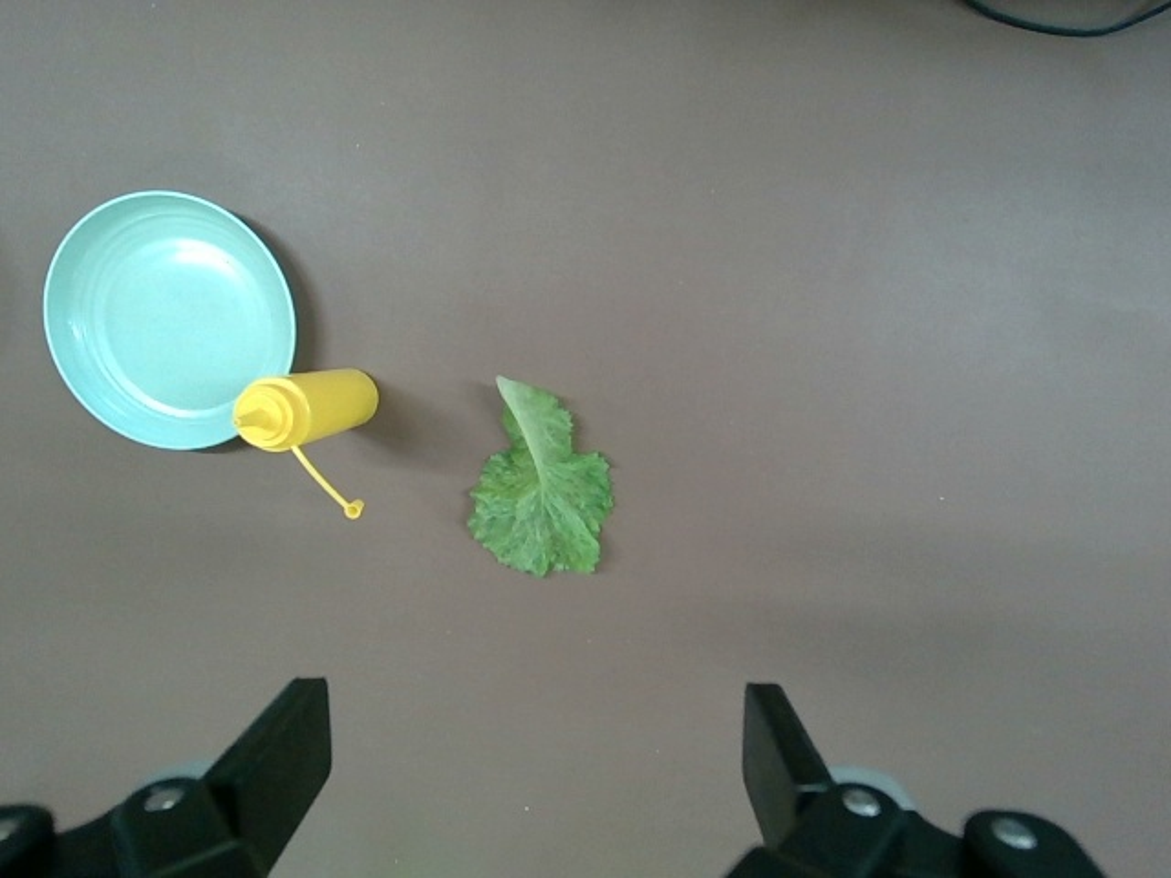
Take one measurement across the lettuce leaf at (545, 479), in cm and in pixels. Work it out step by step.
Real span ≈ 14.4 cm
Edges: (525, 572), (563, 404)
Span in pixels = √((563 − 525)² + (572 − 404)²) = 172 px
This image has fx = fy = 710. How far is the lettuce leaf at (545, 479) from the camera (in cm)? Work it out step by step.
Distance = focal length × real span / span in pixels = 710 × 14.4 / 172 = 59.4 cm
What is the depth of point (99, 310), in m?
0.562
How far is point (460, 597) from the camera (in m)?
0.602
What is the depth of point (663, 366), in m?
0.567
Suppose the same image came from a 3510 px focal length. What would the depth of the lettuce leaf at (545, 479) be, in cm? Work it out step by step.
Distance = focal length × real span / span in pixels = 3510 × 14.4 / 172 = 293.9 cm
